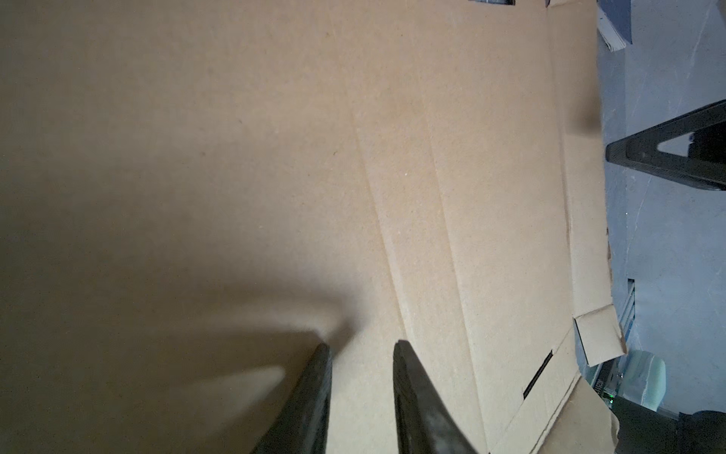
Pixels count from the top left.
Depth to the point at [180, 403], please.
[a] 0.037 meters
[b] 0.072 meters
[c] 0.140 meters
[b]
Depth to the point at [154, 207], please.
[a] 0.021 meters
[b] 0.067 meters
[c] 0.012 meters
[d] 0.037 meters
[b]
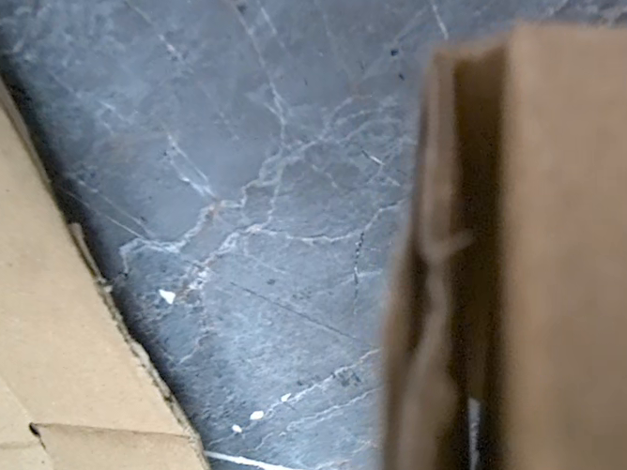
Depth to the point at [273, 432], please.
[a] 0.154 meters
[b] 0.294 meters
[a]
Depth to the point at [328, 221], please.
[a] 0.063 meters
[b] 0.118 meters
[b]
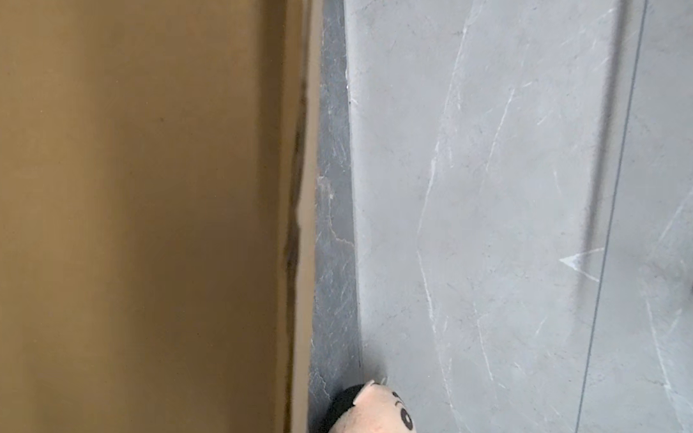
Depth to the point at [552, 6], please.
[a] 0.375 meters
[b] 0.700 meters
[a]
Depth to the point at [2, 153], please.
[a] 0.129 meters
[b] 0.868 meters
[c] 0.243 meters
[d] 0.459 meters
[a]
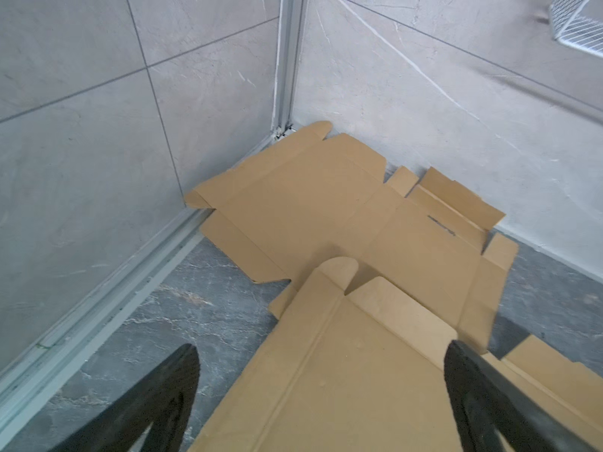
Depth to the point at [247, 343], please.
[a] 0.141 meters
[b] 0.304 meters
[b]
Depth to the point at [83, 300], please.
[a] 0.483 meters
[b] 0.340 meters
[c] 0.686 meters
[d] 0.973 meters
[b]
